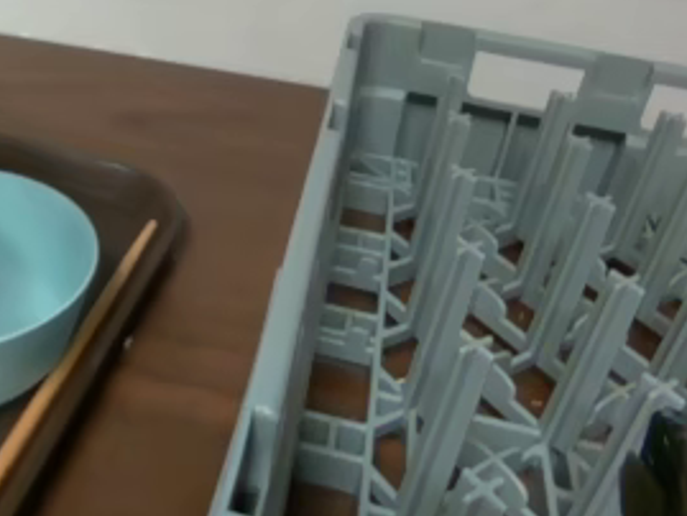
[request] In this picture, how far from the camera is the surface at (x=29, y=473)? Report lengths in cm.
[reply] 27.6 cm
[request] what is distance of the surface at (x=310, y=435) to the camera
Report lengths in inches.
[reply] 12.5 in
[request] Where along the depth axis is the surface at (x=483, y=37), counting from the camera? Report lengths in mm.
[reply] 466 mm
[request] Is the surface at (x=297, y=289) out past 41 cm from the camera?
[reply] No
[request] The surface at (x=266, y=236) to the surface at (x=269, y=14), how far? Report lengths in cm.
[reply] 22.4 cm
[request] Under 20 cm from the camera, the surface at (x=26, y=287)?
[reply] No
